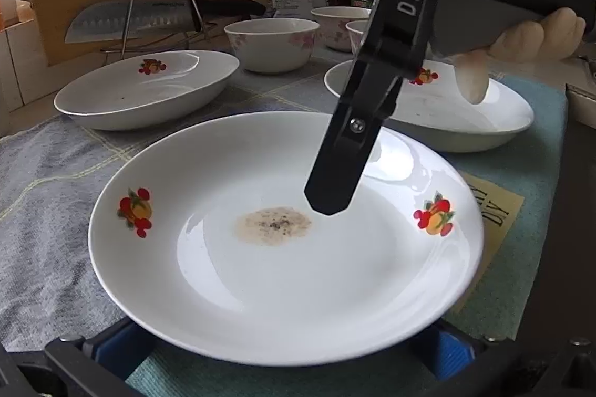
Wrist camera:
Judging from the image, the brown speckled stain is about 4 cm long.
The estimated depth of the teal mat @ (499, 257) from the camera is 18 cm.
